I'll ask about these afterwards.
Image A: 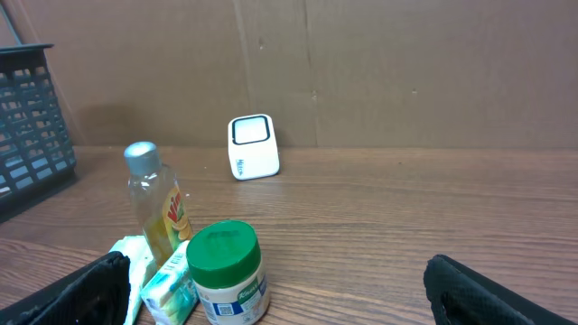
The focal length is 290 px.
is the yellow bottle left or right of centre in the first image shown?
left
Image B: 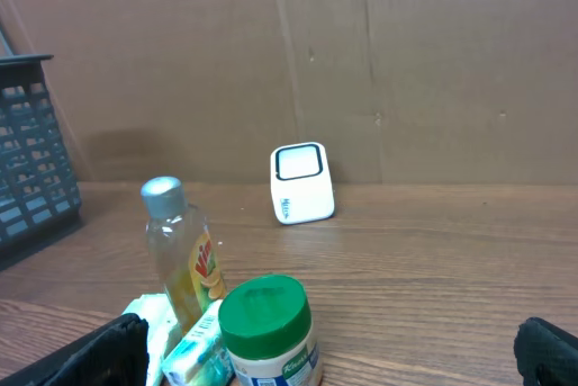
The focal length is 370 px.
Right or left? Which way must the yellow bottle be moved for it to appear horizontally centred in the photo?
right
